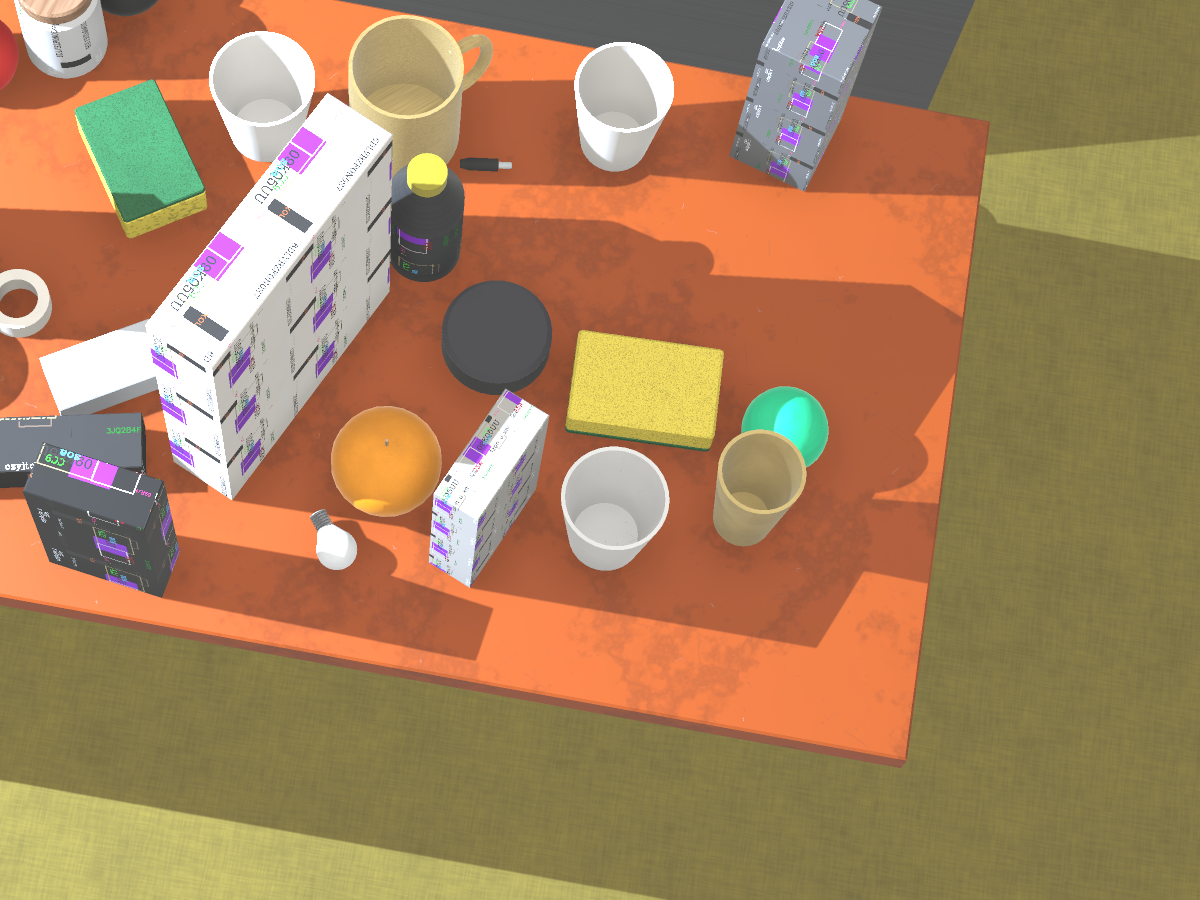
The camera depth at pixel [641, 358] is two hundred twelve centimetres.
The distance separating the cup at [621, 103] and the plug at [483, 164] is roughly twelve centimetres.
The estimated depth of pixel [429, 40] from the camera is two hundred fourteen centimetres.
The distance between the lens and the box at [101, 371] is two hundred nine centimetres.
